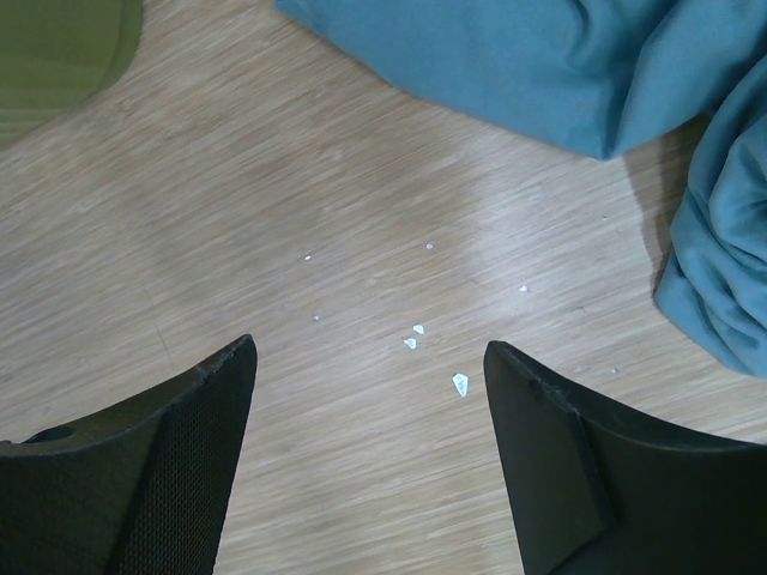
> What is the current distance between the fingertips and the cloth located at x=590, y=77, in cm?
~17.2 centimeters
> How far is the small white scrap located at x=461, y=382 from the end effector fingertips, in cm?
~15.8 centimeters
